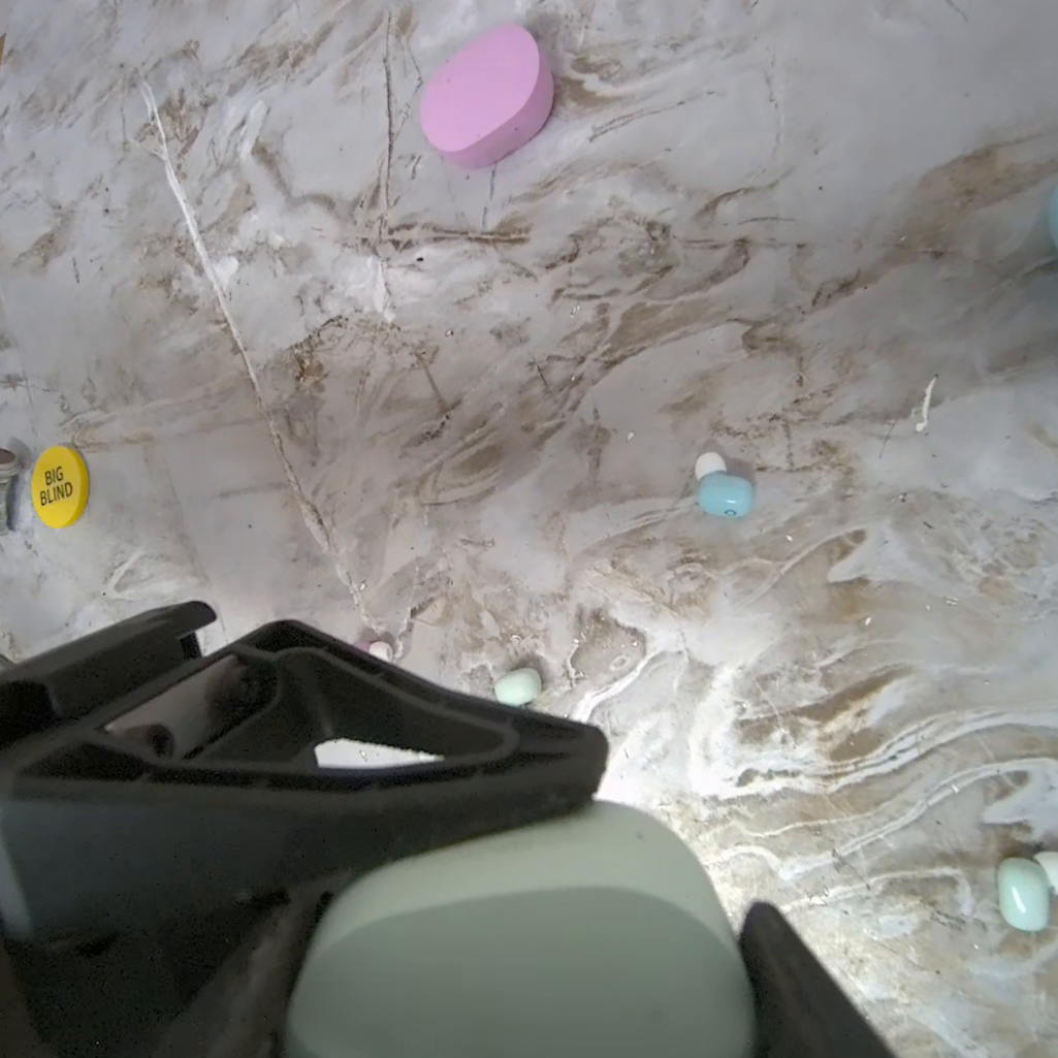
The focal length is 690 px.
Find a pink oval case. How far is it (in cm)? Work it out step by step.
Position in the image: (487, 96)
Opposite edges: (429, 142), (546, 58)
Span in pixels = √((546 - 429)² + (142 - 58)²) = 144 px
Actual span ≈ 5.9 cm
Depth = focal length · actual span / span in pixels = 690 · 5.9 / 144 = 28.3 cm
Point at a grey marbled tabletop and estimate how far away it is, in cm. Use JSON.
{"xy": [835, 386], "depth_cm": 26.6}
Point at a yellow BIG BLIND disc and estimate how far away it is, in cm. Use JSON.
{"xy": [60, 488], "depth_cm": 44.9}
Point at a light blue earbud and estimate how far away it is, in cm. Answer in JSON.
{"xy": [724, 488], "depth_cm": 27.1}
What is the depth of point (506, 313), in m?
0.323
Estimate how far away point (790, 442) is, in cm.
27.3
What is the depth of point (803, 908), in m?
0.272
